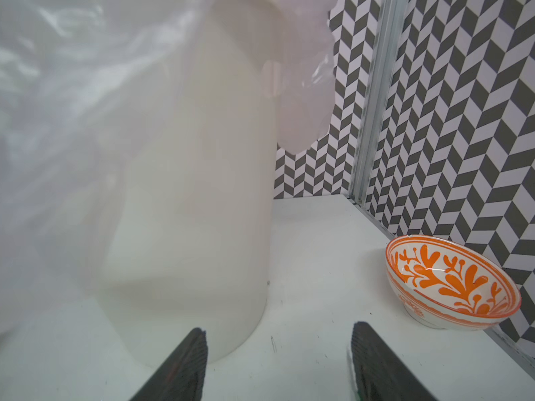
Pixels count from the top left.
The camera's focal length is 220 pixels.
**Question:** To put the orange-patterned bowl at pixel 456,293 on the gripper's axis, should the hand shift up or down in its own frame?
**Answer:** down

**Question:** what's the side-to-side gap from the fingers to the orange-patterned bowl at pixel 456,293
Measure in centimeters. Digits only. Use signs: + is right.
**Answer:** +23.1

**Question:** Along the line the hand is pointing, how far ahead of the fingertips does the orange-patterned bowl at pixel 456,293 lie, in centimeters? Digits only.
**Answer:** 13.9

